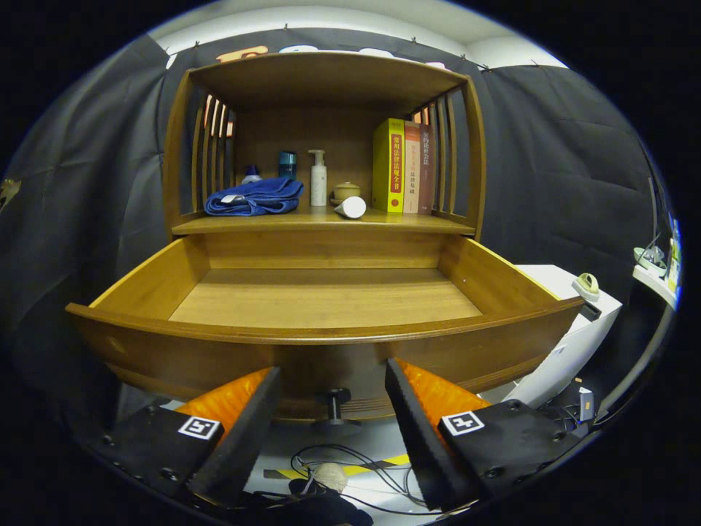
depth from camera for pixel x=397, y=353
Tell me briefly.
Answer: About 141 millimetres.
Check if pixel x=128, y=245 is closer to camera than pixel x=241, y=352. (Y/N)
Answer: N
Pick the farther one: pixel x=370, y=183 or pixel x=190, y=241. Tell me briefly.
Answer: Pixel x=370, y=183, I'd say.
